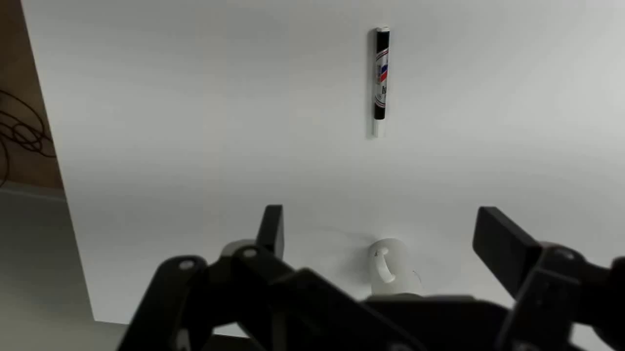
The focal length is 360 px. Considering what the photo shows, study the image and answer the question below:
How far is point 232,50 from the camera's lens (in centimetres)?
46.5

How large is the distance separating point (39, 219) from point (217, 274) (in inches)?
62.52

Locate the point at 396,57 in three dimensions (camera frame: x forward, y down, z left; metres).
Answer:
(0.465, -0.156, -0.106)

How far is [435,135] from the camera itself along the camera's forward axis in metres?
0.520

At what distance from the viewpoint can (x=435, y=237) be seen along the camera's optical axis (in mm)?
619

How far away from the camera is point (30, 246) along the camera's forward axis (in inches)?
48.39

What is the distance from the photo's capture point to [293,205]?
0.590m

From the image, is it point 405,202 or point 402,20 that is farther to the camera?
point 405,202

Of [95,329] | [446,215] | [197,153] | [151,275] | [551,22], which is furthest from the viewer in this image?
[95,329]

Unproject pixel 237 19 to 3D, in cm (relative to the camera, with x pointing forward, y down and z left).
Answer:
(44.5, -19.6, 9.6)

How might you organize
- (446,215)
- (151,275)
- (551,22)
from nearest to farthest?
(551,22) < (446,215) < (151,275)

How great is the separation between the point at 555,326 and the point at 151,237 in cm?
65.3

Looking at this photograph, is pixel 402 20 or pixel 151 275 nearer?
pixel 402 20

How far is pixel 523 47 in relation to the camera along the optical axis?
456 mm

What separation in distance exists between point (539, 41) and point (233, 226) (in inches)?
20.53

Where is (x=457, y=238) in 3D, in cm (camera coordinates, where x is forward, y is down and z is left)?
(61.9, 10.6, -24.8)

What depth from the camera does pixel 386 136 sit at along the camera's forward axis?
52.3cm

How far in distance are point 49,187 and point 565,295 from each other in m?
1.848

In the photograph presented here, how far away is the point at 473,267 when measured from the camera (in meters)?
0.654

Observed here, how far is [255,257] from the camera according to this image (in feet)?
0.372

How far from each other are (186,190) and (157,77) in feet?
0.603

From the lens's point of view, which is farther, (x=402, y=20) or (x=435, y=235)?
(x=435, y=235)

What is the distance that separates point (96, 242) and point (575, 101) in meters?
0.789
